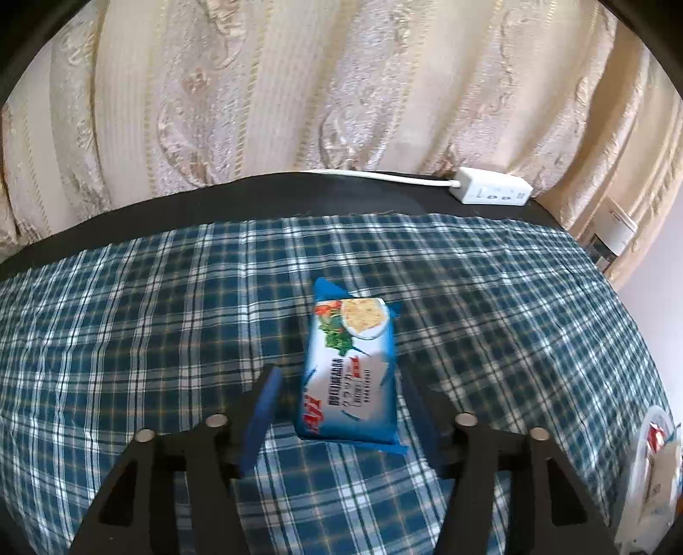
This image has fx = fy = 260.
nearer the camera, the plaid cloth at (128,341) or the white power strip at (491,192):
The plaid cloth
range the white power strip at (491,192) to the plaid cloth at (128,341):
44.4 centimeters
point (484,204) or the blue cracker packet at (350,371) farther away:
Point (484,204)
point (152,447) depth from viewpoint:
5.3 centimeters
